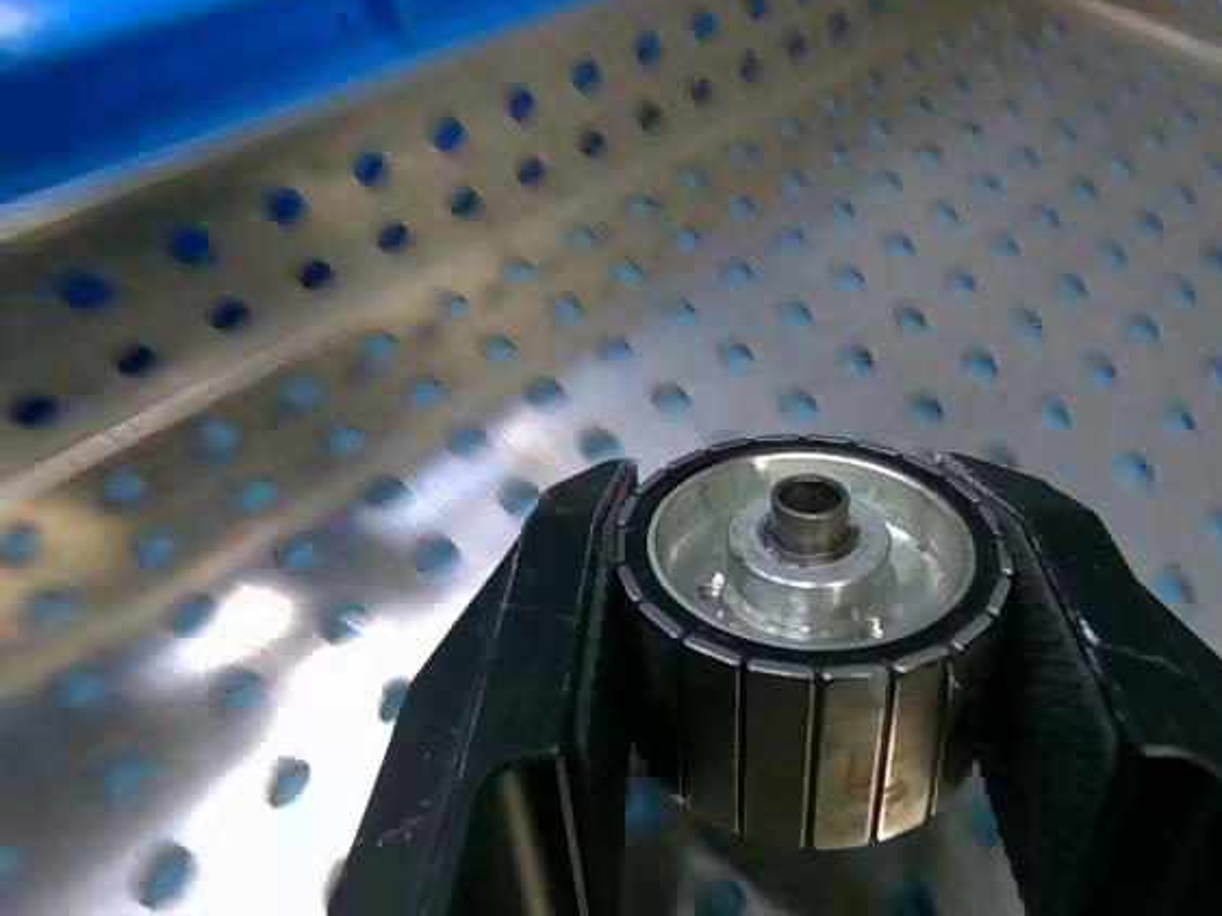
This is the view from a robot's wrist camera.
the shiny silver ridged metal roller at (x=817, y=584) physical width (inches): 1
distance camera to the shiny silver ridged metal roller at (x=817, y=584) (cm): 7
